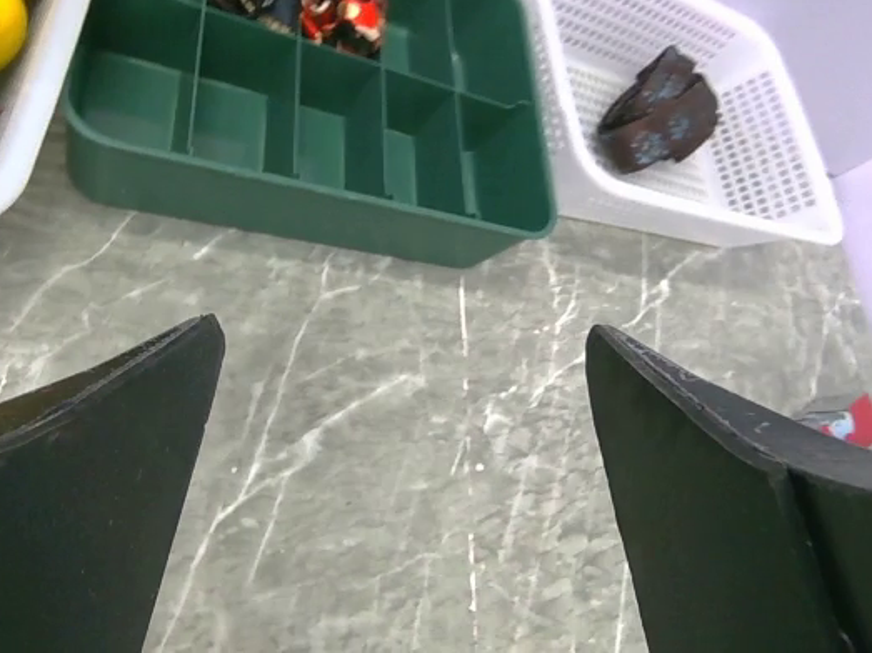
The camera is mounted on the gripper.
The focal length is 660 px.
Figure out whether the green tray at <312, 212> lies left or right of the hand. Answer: Left.
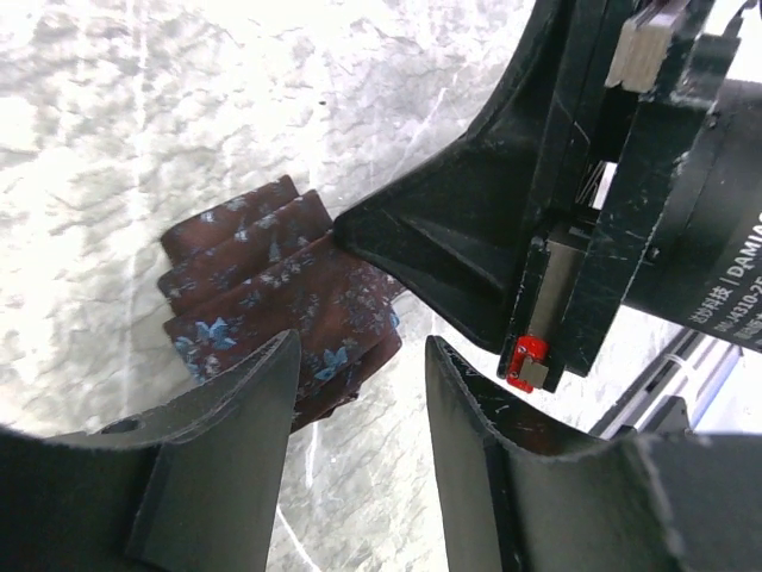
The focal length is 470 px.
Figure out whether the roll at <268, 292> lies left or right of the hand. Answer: Left.
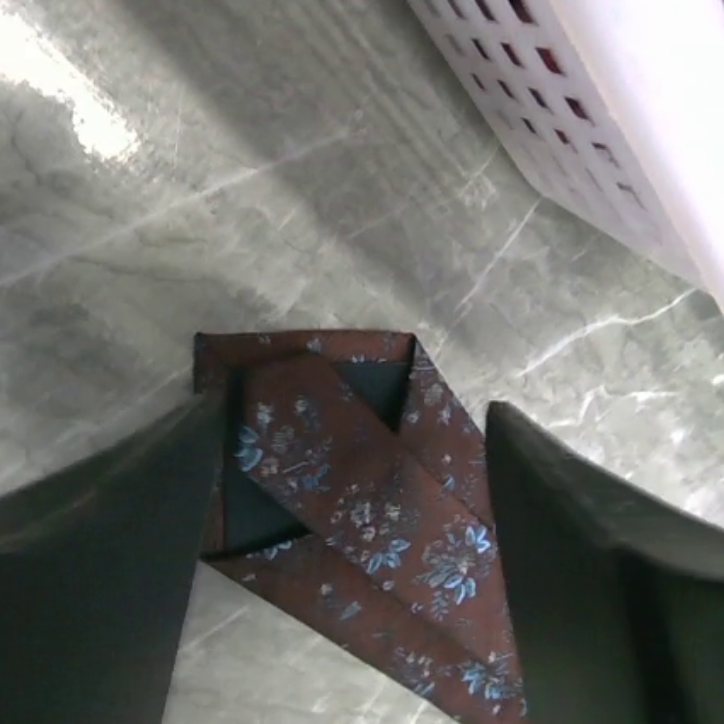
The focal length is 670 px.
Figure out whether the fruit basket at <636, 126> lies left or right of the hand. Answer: Right.
